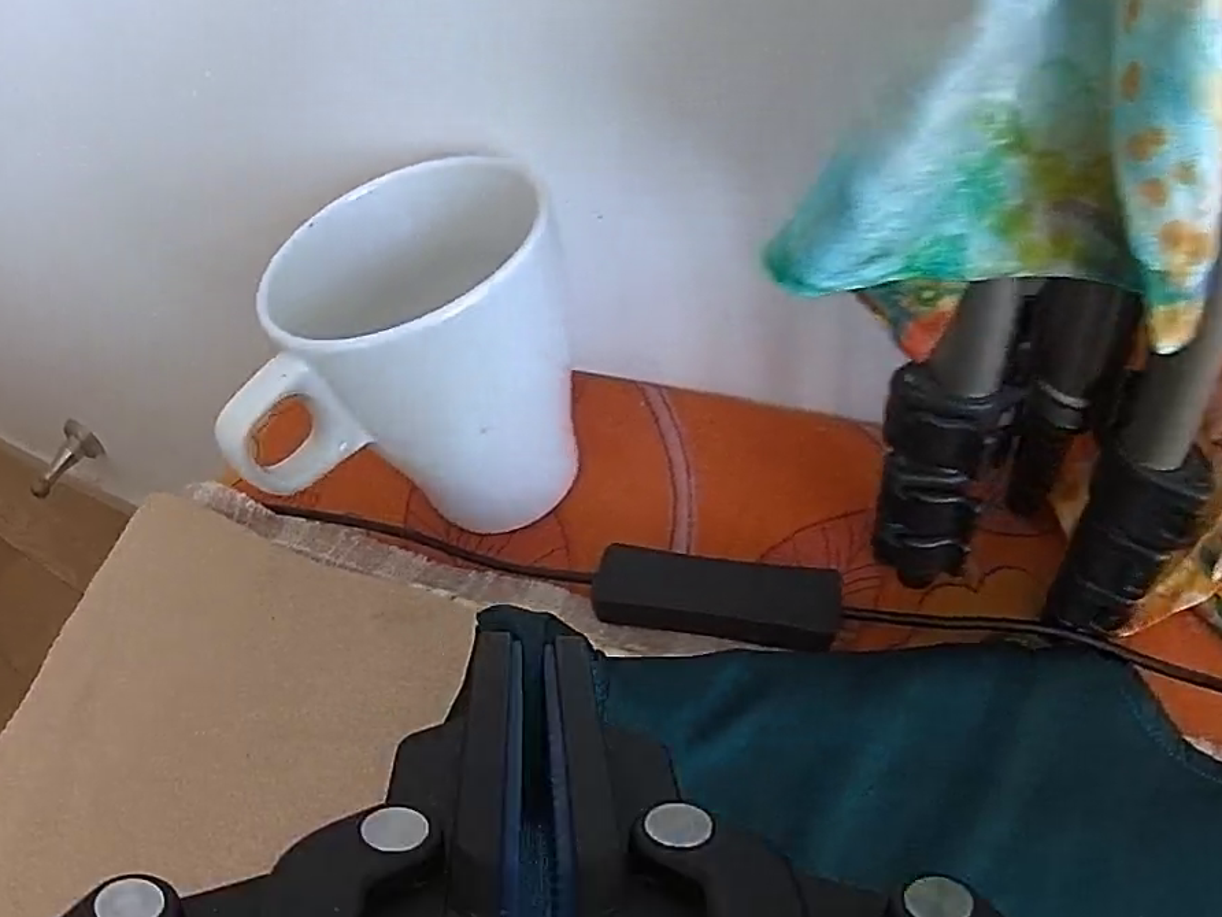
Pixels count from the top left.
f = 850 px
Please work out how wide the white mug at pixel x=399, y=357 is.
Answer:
around 8.8 centimeters
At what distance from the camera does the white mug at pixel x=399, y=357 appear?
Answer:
around 19.9 centimeters
